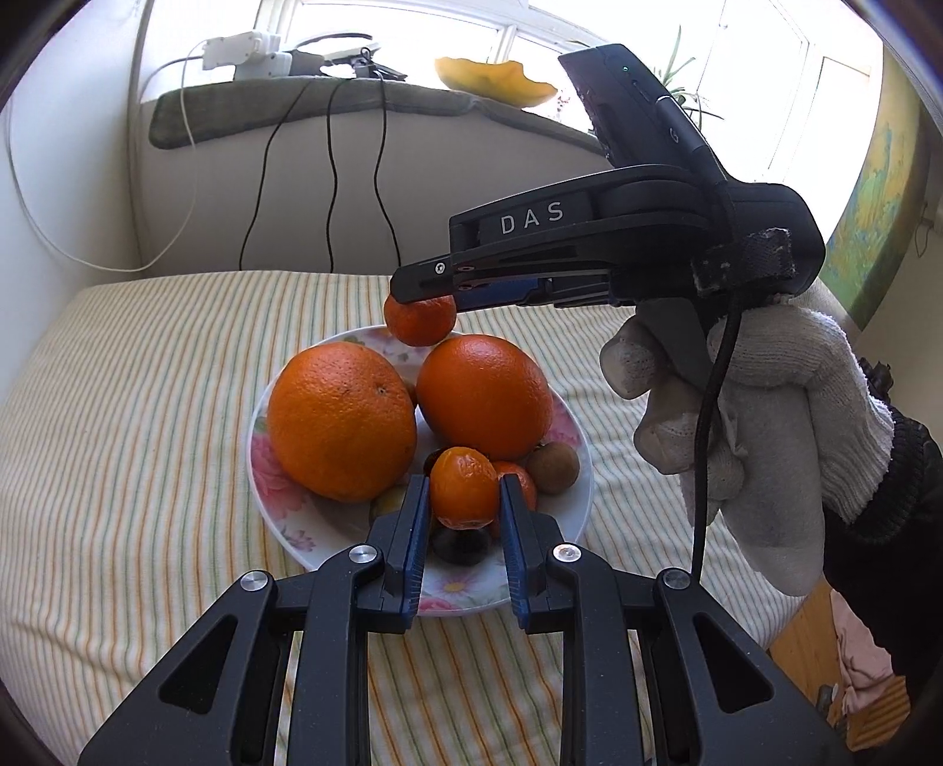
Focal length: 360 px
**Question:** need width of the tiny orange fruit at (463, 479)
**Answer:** A gripper closing on the tiny orange fruit at (463, 479) needs an opening of about 2.2 centimetres.

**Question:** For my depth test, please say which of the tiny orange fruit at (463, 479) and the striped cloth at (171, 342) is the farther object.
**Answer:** Comparing how far the tiny orange fruit at (463, 479) and the striped cloth at (171, 342) are from the camera, the farther is the striped cloth.

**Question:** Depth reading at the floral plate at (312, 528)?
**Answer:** The floral plate at (312, 528) lies at roughly 13.7 centimetres from the camera.

